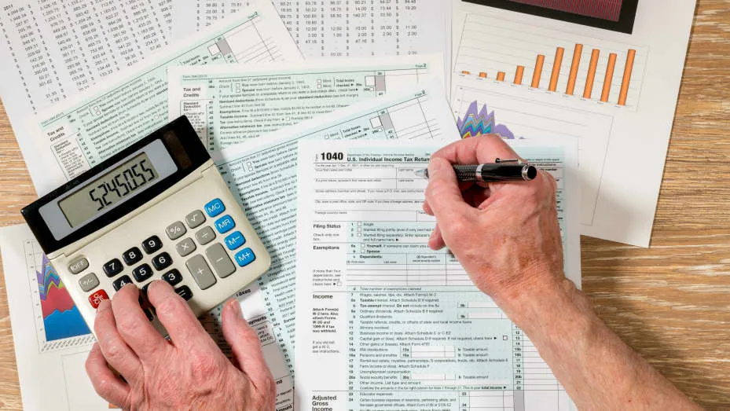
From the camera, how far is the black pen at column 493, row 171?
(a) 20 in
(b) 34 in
(a)
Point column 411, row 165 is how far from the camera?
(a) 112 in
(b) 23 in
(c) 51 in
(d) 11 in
(b)
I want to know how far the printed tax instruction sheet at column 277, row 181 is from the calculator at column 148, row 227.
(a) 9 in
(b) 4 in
(b)
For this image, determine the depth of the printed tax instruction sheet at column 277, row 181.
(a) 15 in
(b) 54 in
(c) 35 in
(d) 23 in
(d)
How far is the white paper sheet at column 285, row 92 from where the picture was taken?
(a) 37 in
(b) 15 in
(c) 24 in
(c)
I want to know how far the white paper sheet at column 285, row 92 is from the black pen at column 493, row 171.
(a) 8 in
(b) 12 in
(a)
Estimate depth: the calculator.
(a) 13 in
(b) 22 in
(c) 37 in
(b)
